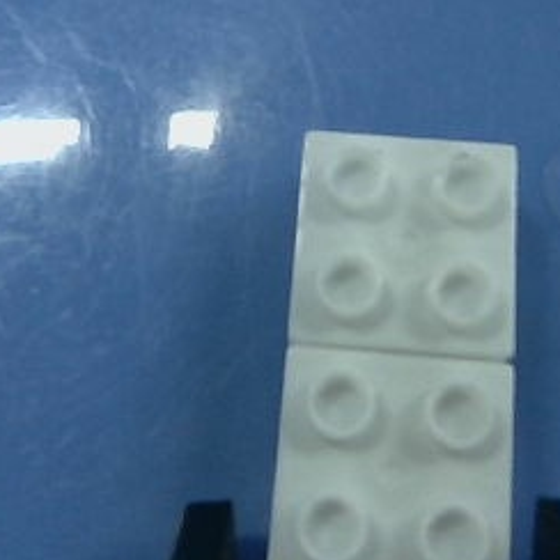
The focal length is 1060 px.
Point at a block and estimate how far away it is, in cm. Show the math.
Pixel: (395, 455)
Opposite edges: (277, 465), (511, 486)
Span in pixels = sqrt((511 - 277)**2 + (486 - 465)**2) = 235 px
True span ~ 3.2 cm
Depth = focal length * true span / span in pixels = 1060 * 3.2 / 235 = 14.4 cm
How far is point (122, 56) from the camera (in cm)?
18.4
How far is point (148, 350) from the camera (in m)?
0.168
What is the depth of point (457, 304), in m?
0.151
